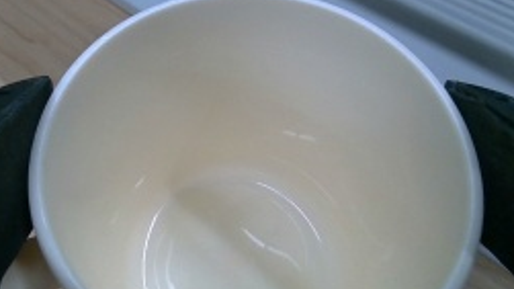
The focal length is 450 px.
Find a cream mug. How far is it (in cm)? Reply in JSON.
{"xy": [254, 181], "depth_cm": 13.9}
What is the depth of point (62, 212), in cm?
8.3
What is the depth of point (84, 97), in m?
0.092
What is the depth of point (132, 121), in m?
0.109
